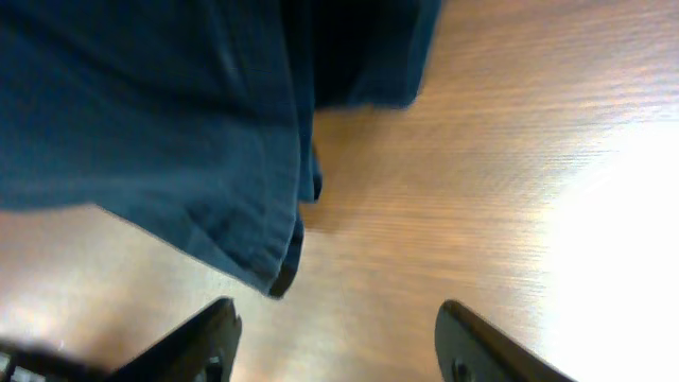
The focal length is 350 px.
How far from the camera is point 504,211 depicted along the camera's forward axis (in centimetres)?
14.0

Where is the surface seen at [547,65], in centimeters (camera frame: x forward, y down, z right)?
(11.1, -4.0, 6.9)

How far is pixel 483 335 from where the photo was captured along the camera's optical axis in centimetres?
7.0

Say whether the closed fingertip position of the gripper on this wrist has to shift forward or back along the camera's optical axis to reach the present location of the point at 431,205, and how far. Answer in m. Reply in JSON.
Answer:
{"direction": "forward", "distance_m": 0.056}

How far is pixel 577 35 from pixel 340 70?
0.255 feet

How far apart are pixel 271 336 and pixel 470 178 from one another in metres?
0.184

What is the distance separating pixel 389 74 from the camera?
127 mm

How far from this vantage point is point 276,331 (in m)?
0.241

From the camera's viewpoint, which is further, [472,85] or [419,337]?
[419,337]

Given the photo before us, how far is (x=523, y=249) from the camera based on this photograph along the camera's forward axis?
0.146 meters

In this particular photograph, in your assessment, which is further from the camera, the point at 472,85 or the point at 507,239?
the point at 507,239

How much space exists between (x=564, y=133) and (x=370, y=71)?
0.235ft

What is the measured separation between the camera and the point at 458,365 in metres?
0.081

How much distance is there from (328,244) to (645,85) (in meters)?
0.140

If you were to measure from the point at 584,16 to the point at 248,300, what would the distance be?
0.227m

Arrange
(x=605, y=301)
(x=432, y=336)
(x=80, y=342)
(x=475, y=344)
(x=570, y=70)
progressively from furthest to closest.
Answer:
1. (x=80, y=342)
2. (x=432, y=336)
3. (x=605, y=301)
4. (x=570, y=70)
5. (x=475, y=344)

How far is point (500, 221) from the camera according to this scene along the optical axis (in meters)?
0.143

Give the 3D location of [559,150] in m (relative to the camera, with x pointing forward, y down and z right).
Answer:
(0.122, -0.014, 0.080)

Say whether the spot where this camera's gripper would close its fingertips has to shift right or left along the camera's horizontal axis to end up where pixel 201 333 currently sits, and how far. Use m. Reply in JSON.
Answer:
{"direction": "left", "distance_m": 0.028}

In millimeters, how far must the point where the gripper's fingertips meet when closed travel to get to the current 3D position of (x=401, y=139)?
77

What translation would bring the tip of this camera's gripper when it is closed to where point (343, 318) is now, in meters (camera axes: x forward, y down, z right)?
(0.114, 0.044, 0.004)

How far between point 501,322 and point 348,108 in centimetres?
12.8

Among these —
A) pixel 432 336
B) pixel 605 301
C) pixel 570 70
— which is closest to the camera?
pixel 570 70

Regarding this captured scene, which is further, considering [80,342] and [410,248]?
[80,342]

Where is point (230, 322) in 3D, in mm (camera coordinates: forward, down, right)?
(91, 35, -28)

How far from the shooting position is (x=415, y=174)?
0.479ft

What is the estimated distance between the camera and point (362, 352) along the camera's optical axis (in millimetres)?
219
